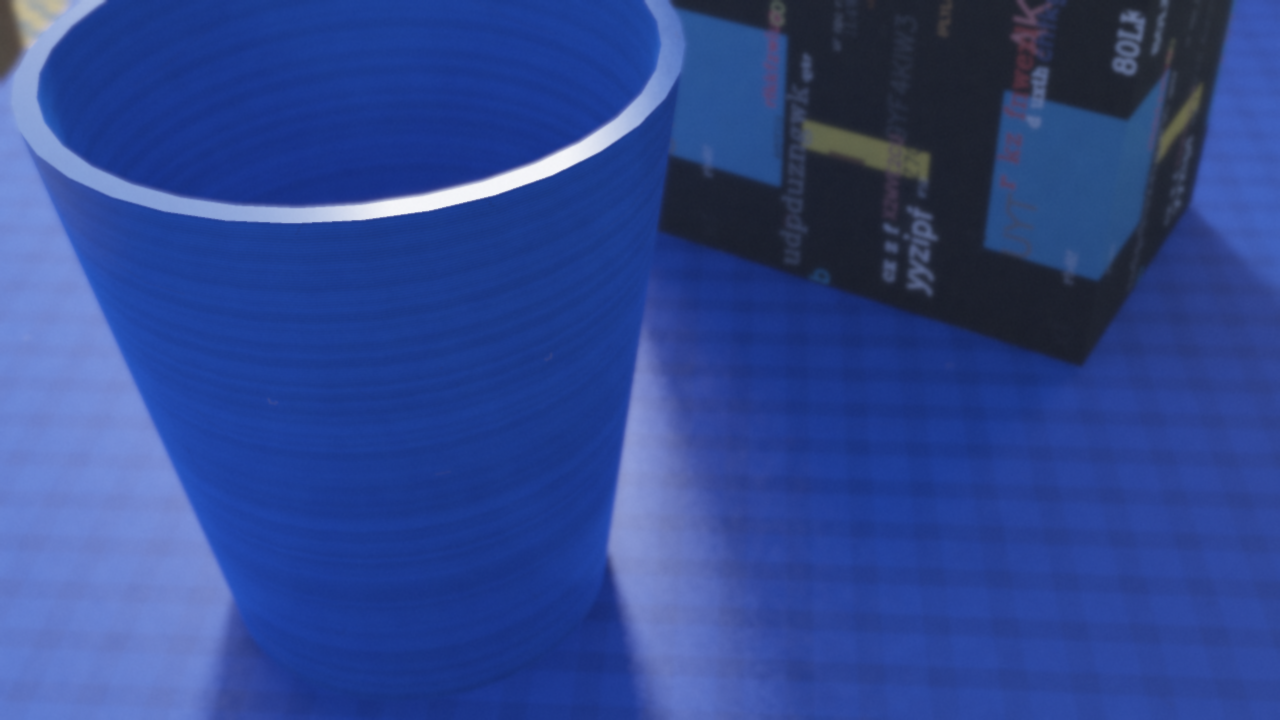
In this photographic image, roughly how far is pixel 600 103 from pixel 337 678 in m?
0.09

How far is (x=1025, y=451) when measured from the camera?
27.4 cm

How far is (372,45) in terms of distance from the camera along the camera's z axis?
24.0cm

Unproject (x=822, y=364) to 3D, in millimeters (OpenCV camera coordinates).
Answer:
(33, 1, 294)

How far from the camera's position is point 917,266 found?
299mm

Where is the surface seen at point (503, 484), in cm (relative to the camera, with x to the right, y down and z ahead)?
(-1.7, 1.6, 20.5)

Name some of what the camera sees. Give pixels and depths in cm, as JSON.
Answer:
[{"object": "cup", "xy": [381, 341], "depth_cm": 18.1}]

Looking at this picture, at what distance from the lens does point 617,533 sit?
25.9cm

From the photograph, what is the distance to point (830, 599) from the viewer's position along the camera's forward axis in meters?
0.25

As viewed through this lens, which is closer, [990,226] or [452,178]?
[452,178]

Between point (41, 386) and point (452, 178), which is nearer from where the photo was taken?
point (452, 178)

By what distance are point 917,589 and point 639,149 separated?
0.10 m

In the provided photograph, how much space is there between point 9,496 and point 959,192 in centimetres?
17.0

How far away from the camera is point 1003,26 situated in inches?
10.39

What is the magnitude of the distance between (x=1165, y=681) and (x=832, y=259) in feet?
0.35

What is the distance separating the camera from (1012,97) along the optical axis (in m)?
0.27

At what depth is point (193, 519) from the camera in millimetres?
263

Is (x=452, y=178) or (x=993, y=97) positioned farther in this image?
(x=993, y=97)
